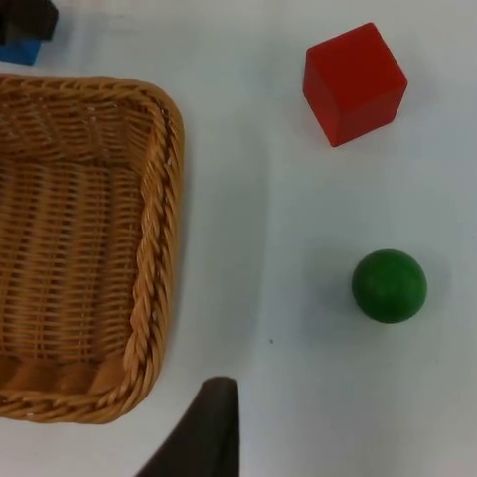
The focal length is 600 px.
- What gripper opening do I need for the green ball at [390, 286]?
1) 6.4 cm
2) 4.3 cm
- 2
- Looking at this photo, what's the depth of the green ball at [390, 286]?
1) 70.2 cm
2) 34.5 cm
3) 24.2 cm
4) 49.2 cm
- 2
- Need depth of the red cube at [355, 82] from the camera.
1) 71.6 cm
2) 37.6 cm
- 2
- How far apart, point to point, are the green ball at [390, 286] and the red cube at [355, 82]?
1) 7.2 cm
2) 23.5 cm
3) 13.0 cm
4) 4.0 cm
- 3
